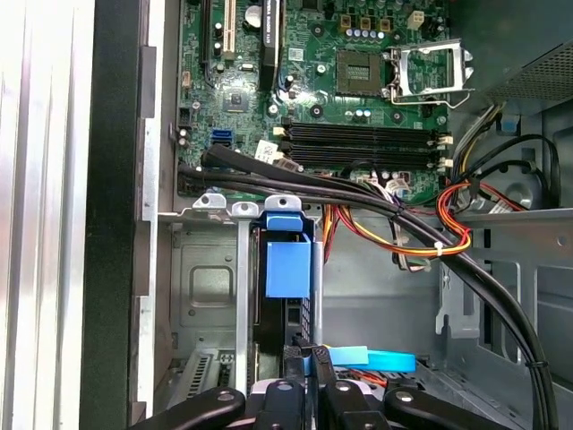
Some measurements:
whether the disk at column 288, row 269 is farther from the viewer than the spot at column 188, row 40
no
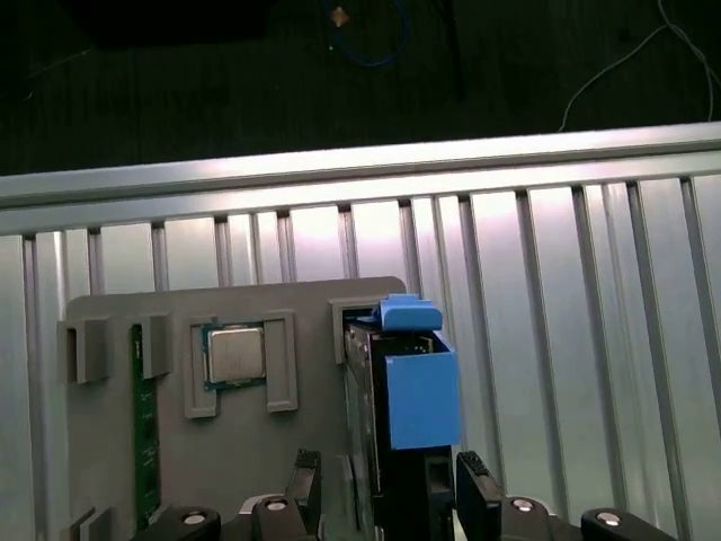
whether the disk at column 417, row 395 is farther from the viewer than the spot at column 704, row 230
no
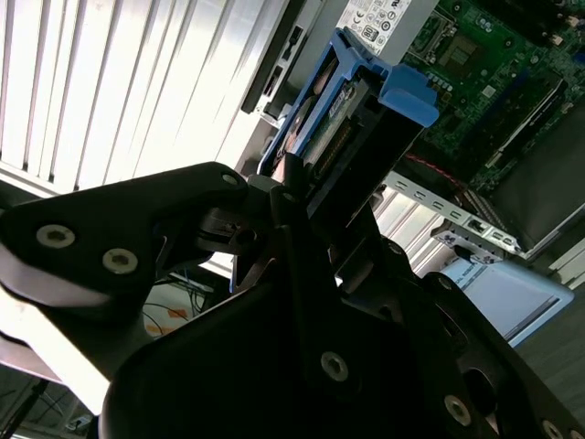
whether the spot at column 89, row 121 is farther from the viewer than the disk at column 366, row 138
yes
